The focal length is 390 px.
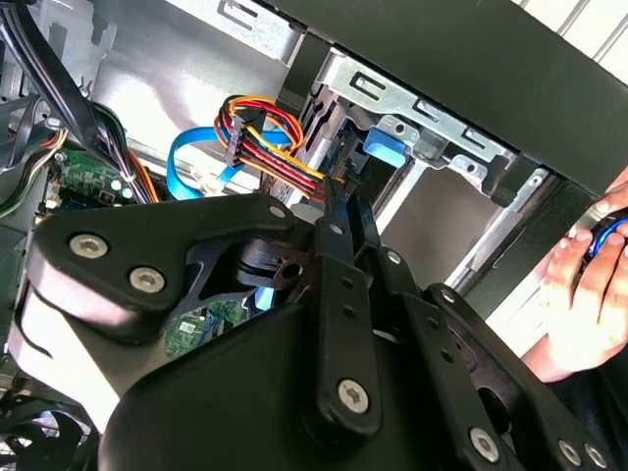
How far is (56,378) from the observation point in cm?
7.5

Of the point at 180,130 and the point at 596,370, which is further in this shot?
the point at 596,370

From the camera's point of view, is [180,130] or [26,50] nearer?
[26,50]

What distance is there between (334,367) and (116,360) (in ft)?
0.125

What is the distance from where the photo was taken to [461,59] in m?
0.124

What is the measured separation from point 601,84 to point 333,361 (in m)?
0.135

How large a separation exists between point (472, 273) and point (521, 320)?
0.311m

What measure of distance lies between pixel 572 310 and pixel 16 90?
49.4cm

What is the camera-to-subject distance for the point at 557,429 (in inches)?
3.35

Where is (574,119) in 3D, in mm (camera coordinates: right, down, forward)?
(93, -40, 136)

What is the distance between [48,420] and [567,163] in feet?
1.390

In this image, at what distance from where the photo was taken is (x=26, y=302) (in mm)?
73

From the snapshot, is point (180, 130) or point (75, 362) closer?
point (75, 362)

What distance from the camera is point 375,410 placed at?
0.216ft

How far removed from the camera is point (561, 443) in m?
0.081

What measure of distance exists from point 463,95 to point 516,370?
0.087 m

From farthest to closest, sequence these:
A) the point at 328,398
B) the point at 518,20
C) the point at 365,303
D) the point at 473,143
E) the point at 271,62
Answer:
the point at 271,62, the point at 473,143, the point at 518,20, the point at 365,303, the point at 328,398

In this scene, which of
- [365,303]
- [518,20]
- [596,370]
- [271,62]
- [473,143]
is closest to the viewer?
[365,303]

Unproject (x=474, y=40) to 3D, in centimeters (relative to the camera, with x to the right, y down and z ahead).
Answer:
(5.1, -6.1, 12.2)

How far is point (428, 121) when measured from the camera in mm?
138

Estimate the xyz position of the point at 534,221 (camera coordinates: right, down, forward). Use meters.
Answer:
(0.090, -0.005, 0.157)

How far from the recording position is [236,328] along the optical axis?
0.261 feet

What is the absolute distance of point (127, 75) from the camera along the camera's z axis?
0.279 m
